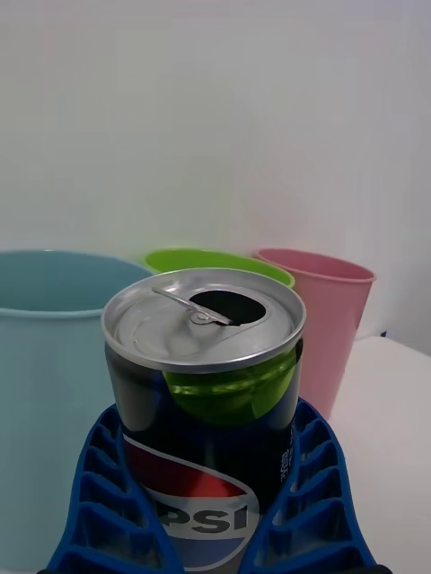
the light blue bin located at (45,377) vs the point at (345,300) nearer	the light blue bin located at (45,377)
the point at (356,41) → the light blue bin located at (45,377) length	24.0 in
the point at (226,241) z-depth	19.3 in
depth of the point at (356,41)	20.5 in
